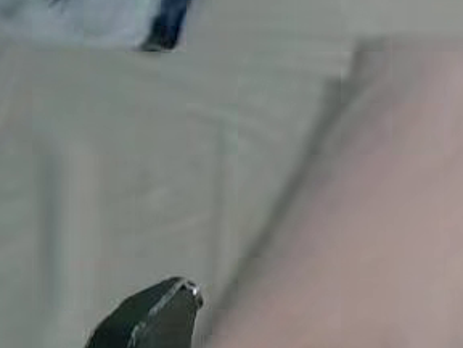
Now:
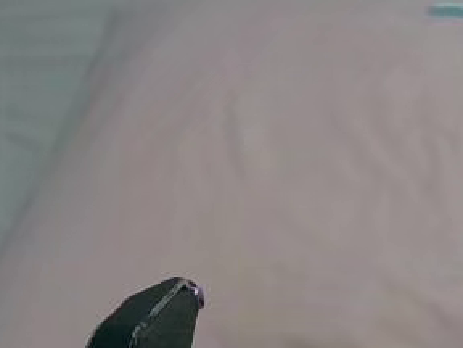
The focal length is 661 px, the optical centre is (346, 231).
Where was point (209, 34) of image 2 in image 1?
out of view
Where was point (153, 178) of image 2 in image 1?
[454, 180]
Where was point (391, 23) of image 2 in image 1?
out of view
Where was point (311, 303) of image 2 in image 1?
out of view
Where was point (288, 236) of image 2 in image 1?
out of view
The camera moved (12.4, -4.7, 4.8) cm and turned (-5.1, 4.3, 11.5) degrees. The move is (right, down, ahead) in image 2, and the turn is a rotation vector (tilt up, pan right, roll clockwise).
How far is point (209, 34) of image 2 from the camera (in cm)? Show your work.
In image 1: out of view, so can't triangulate
Estimated depth ≈ 40.3 cm
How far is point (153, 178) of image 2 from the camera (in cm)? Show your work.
In image 1: (454, 180)
Lens distortion: small
With the camera's turn undone = (454, 180) rotated by (5.1, -4.3, -11.5) degrees = (387, 106)
Parallax in x = 387 - 153 = 234 px
Pixels from centre = 387 - 346 = 41 px
Depth = (focal length × move right - pixels from centre × move ahead) / parallax = (661 × 12.4 - 41 × 4.8) / 234 = (8196.4 - 196.8) / 234 = 7999.6 / 234 = 34.2 cm
